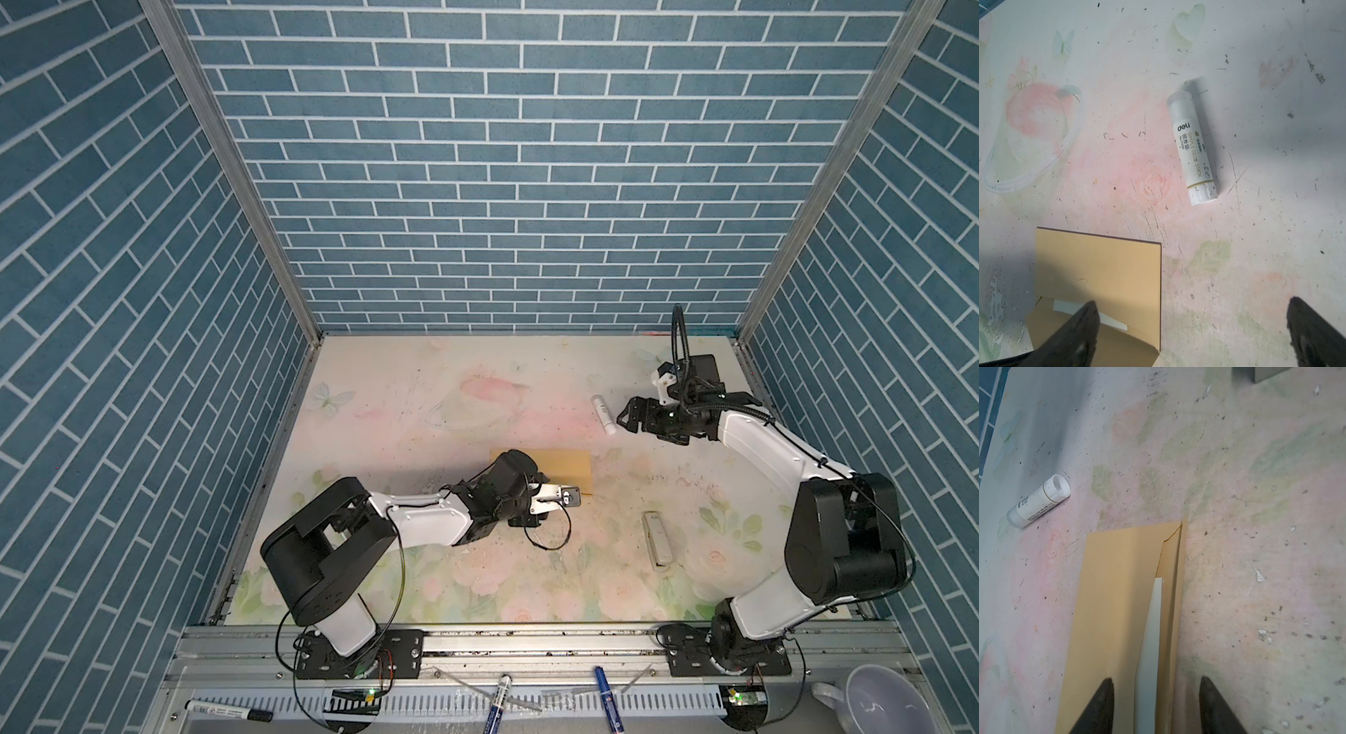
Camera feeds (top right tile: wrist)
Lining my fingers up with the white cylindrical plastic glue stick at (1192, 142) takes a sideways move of 4mm to the right.
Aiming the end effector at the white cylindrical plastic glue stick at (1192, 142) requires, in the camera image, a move up.
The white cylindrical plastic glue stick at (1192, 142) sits 182mm from the camera.
